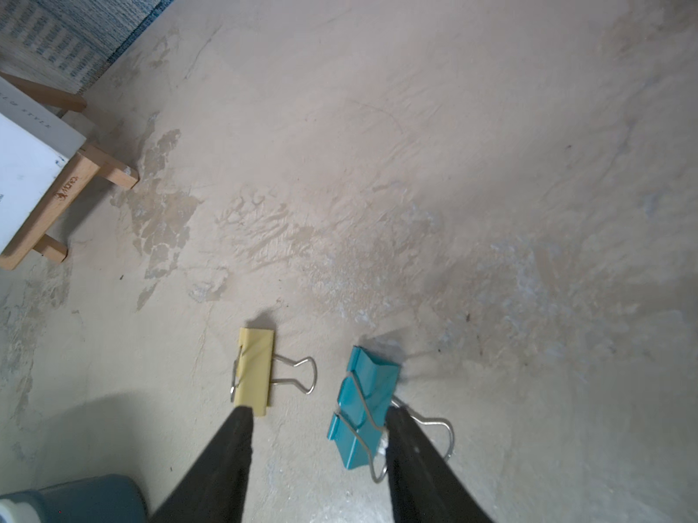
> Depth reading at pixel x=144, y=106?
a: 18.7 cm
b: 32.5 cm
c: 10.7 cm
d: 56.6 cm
b
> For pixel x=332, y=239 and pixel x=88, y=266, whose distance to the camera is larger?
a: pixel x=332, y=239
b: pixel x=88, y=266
b
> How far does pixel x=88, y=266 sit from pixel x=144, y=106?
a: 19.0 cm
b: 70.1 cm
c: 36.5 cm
a
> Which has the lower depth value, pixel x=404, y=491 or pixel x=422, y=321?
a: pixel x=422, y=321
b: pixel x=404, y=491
b
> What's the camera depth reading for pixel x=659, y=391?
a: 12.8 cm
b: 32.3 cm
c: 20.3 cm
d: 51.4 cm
a
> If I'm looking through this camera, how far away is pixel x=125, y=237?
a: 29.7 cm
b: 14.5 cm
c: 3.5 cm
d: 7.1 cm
a
